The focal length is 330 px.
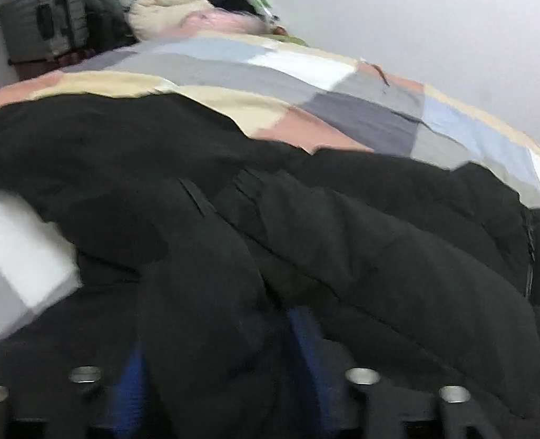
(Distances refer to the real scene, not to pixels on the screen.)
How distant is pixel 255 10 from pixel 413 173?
1645 millimetres

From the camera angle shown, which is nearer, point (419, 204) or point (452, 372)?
point (452, 372)

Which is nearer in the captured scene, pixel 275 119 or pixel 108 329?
pixel 108 329

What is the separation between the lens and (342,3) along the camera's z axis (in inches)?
53.71

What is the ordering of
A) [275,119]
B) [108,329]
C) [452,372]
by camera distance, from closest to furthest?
[452,372], [108,329], [275,119]

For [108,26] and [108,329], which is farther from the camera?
[108,26]

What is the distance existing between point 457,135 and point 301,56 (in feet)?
1.309

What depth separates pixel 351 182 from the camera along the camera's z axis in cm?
27.9

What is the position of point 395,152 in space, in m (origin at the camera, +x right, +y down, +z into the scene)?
(0.177, -0.093, 0.421)

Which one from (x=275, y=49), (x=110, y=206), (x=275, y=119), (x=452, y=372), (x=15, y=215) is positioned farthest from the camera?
(x=275, y=49)

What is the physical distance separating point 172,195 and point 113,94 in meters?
0.406

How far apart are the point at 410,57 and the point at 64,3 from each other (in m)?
1.716

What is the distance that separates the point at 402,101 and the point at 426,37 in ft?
3.564

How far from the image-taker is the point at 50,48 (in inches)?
45.19

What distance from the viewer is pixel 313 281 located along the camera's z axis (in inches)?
6.51

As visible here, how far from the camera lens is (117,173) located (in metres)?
0.219

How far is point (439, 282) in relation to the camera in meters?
0.157

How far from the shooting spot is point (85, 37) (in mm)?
1297

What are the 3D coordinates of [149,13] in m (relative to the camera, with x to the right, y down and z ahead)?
(-0.560, -1.052, 1.312)

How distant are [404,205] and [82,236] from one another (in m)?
0.257

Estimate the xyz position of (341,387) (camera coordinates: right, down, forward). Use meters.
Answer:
(0.019, 0.041, 0.072)

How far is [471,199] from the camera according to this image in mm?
270

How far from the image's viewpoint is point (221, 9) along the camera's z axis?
1392 millimetres
